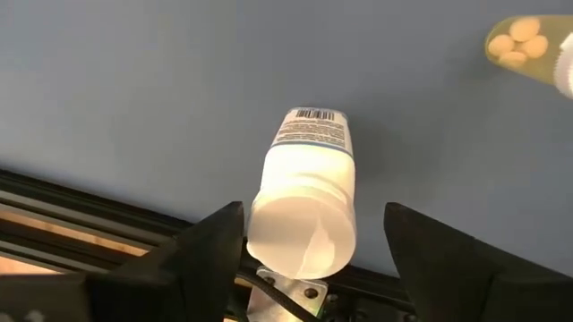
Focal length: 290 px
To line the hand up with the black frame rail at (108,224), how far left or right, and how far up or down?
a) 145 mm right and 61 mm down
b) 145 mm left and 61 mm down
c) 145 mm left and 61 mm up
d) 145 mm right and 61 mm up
b
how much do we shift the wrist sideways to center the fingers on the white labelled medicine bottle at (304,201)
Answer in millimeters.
5 mm left.
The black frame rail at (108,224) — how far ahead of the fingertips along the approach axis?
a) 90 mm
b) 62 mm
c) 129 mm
a
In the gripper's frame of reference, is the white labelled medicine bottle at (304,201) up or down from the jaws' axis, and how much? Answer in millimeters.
12 mm up.
